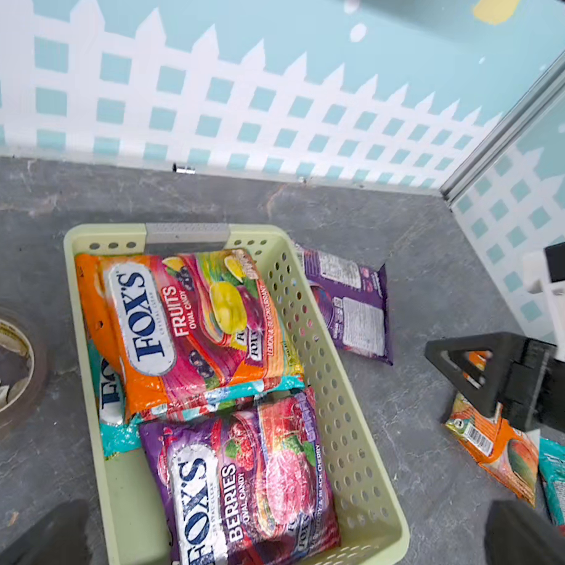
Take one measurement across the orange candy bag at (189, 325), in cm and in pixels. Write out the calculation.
Physical size ≈ 13.2 cm
Edges: (179, 254), (203, 413)
Apparent size = sqrt((203 - 179)^2 + (413 - 254)^2) = 161 px
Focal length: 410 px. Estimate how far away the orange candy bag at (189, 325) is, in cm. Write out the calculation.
Depth = focal length * physical size / apparent size = 410 * 13.2 / 161 = 33.6 cm
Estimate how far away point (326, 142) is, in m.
0.650
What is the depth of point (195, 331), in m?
0.332
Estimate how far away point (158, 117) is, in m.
0.513
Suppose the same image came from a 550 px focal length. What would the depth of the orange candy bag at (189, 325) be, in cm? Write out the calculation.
Depth = focal length * physical size / apparent size = 550 * 13.2 / 161 = 45.1 cm
